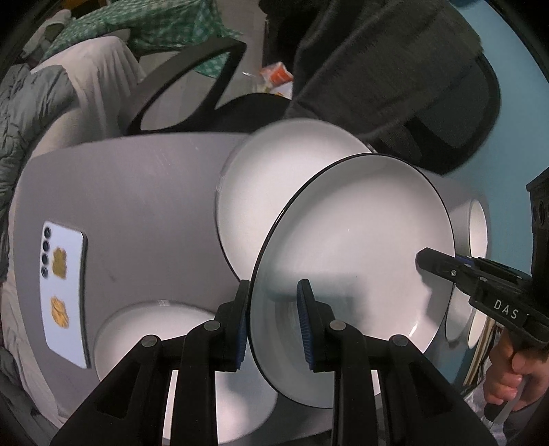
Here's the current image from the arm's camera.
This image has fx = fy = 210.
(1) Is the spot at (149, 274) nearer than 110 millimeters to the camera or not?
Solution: no
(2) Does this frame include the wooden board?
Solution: no
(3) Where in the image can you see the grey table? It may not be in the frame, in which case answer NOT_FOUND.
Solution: (144, 206)
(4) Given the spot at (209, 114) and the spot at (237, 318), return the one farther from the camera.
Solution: spot at (209, 114)
